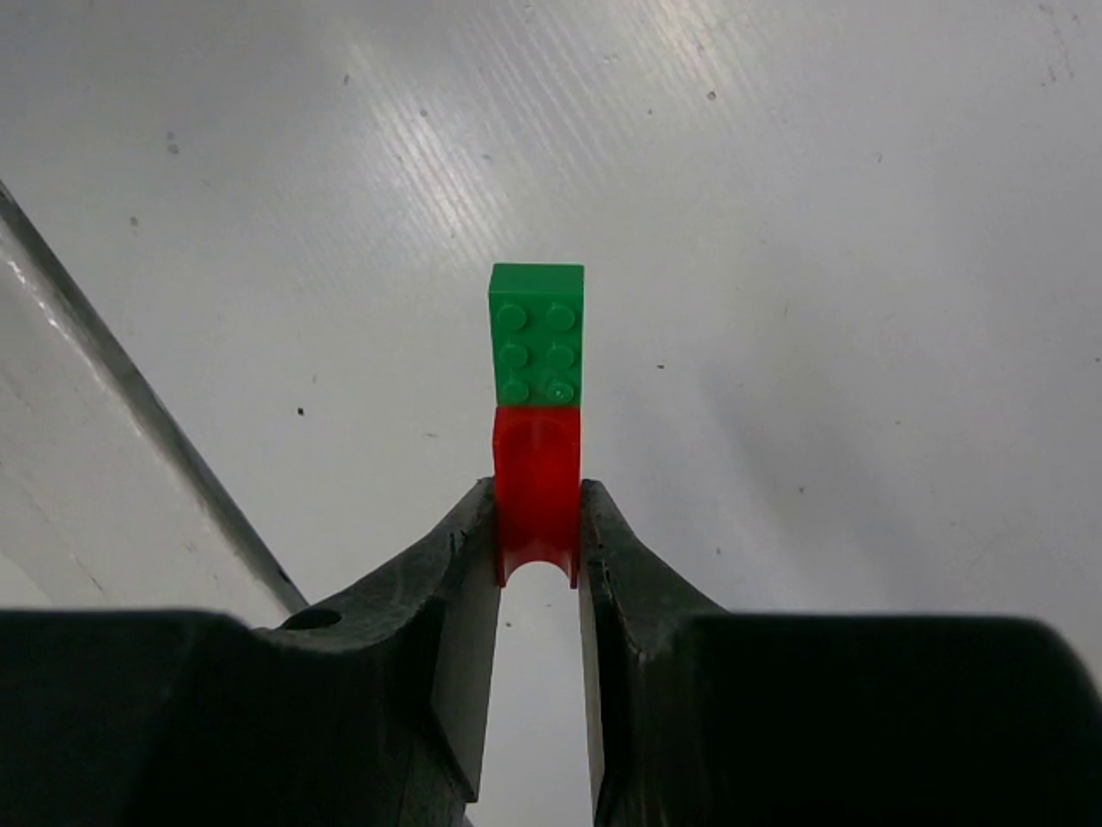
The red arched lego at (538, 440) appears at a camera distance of twelve centimetres.
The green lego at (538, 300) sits eleven centimetres from the camera.
